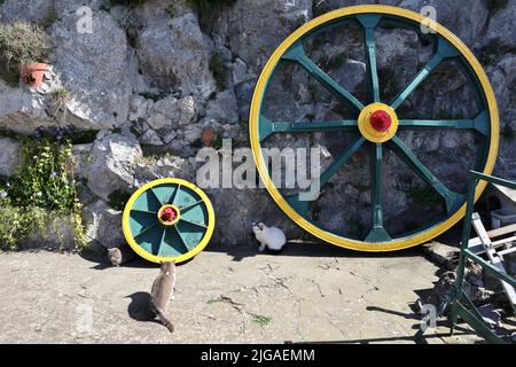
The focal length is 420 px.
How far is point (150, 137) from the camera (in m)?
5.094
